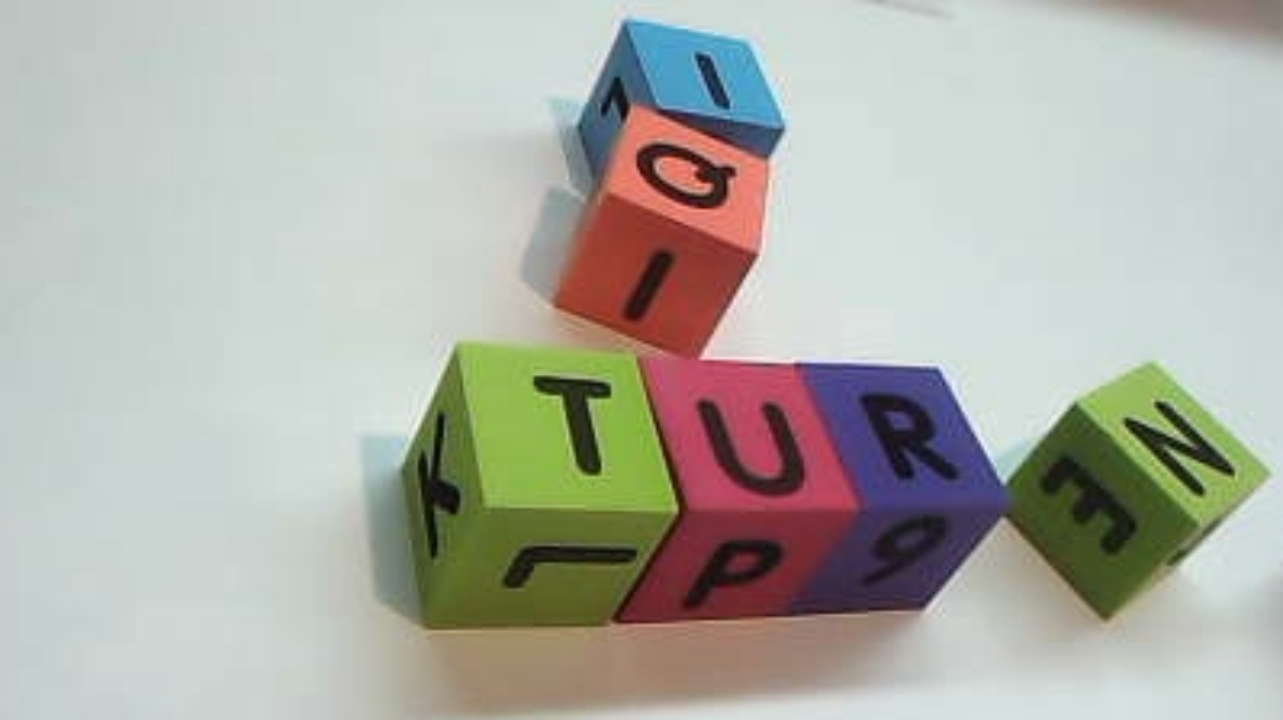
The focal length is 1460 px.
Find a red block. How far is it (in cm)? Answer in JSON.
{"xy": [770, 503], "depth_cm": 36.6}
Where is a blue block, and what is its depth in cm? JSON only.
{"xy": [705, 78], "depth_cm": 50.4}
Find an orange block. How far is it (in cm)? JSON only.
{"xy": [670, 239], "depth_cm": 44.4}
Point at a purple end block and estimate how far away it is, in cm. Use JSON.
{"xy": [927, 480], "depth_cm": 39.4}
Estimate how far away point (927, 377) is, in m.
0.428
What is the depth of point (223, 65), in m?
0.491
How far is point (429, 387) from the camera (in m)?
0.420
